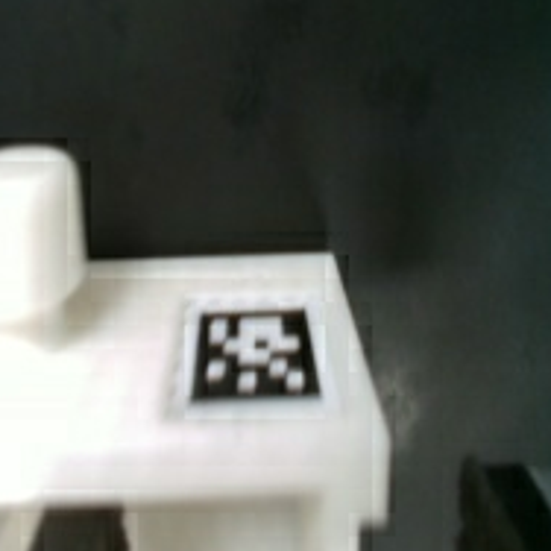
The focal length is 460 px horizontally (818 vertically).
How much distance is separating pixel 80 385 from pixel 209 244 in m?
0.04

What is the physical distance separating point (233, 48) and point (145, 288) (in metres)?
0.03

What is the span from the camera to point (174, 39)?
9.5 cm

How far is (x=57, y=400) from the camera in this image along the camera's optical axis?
0.227ft

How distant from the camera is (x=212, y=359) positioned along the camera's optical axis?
7.6cm

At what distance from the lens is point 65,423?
0.07m

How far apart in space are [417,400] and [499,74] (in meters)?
0.05

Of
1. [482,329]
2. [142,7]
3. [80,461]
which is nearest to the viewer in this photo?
[80,461]

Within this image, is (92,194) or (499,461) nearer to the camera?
(92,194)

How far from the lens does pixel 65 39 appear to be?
0.306ft

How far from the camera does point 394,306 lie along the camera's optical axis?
112 mm

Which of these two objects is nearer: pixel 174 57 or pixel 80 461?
pixel 80 461

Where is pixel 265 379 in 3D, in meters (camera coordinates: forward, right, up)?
(0.073, -0.002, -0.009)

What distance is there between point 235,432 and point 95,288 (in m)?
0.04

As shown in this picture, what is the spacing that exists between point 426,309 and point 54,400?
3.22 inches

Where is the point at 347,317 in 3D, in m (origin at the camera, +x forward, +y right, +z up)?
(0.085, 0.013, -0.004)

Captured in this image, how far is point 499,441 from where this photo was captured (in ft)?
0.40

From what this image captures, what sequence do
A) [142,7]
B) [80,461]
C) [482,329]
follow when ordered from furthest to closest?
[482,329] → [142,7] → [80,461]

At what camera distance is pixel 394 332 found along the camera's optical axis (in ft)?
0.37

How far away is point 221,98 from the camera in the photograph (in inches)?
3.86

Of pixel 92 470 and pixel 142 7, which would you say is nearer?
pixel 92 470

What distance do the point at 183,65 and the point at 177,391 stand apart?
0.142 feet

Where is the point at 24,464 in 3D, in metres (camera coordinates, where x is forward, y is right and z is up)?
(0.061, -0.033, -0.014)
